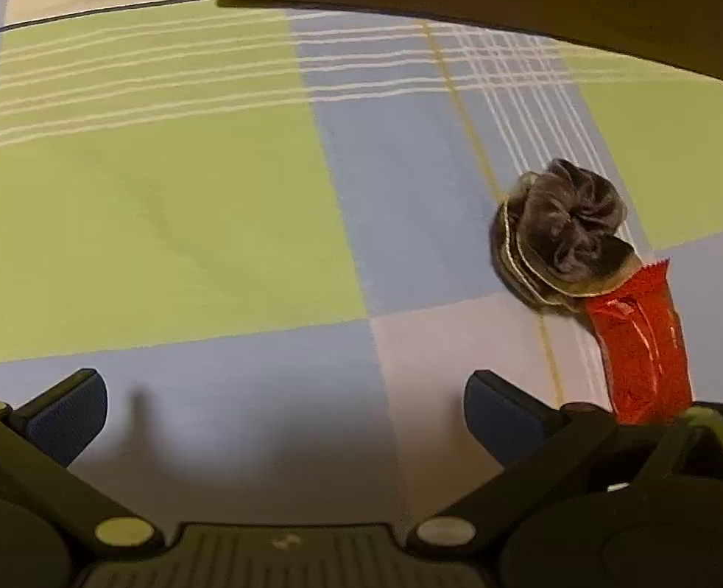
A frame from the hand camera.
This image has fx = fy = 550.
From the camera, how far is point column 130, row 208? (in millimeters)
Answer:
Approximately 197 mm.
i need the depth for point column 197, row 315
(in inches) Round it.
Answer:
Approximately 8 in.
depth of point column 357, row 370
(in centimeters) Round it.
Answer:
Approximately 20 cm.
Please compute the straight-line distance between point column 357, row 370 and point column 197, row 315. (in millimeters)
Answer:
Approximately 61 mm.
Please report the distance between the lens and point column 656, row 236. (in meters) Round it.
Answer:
Approximately 0.24 m.
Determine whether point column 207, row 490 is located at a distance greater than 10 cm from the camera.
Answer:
Yes.
